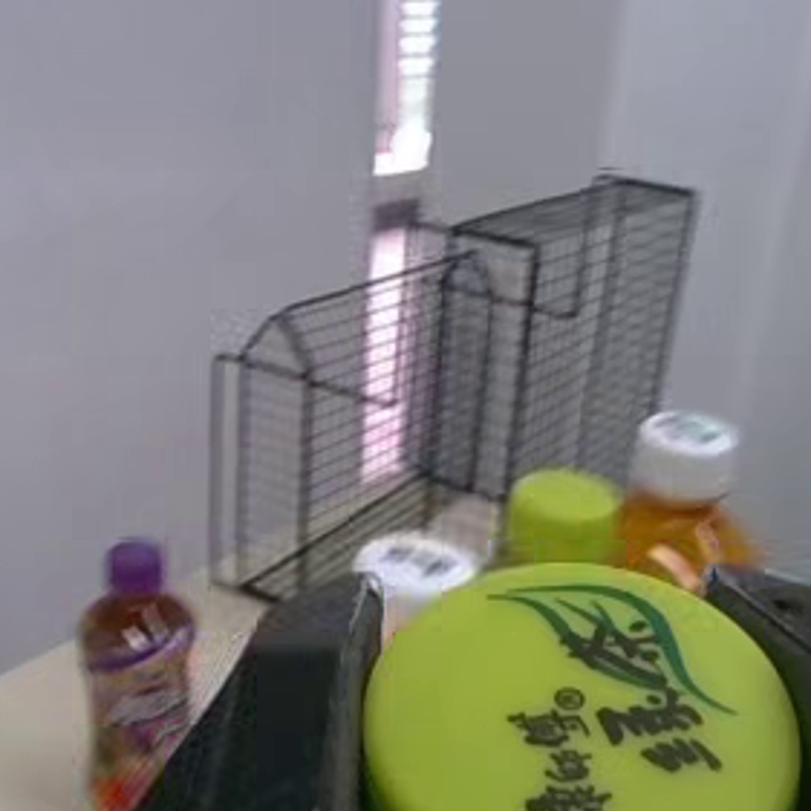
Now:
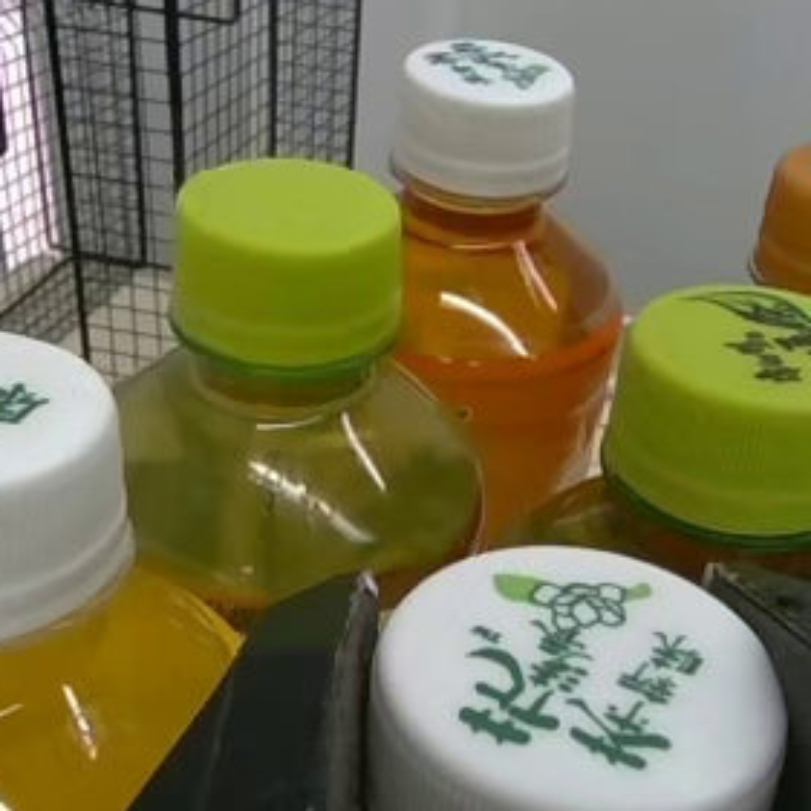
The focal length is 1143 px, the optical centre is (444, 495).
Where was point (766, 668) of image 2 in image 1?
on the gripper
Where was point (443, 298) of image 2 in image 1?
[649, 549]
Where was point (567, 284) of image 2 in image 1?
[721, 553]
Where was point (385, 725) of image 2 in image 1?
on the gripper
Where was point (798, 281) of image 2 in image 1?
out of view
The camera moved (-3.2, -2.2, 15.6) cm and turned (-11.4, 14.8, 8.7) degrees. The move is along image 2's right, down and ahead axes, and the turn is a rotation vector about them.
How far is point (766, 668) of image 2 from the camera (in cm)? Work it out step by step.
Match in image 1: it moves with the camera, so can't triangulate
Depth by eye ≈ 8.5 cm
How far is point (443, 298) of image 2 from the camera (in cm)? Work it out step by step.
Match in image 1: (649, 549)
Lens distortion: small
Without the rotation = (649, 549) rotated by (11.4, -14.8, -8.7) degrees = (341, 311)
Shift in x = 341 − 443 = -102 px
Pixels from centre = 341 − 444 = -103 px
Depth = (focal length × move right − pixels from centre × move ahead) ÷ shift = (1143 × (-3.2) − (-103) × 15.6) ÷ (-102) = (-3657.6 − (-1606.8)) ÷ (-102) = -2050.8 ÷ (-102) = 20.1 cm
